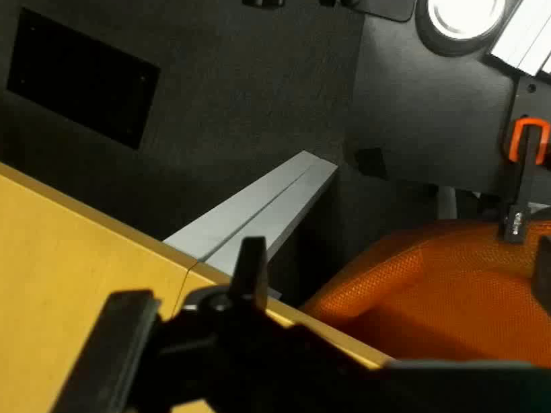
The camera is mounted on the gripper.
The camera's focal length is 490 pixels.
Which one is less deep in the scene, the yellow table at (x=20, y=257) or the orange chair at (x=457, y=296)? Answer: The yellow table
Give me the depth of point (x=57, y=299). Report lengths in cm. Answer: 65.9 cm
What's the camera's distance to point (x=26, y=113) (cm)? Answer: 160.0 cm
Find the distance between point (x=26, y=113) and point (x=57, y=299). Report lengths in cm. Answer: 113.8 cm
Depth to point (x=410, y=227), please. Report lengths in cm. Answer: 133.9 cm
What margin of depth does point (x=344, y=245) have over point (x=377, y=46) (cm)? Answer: 93.6 cm
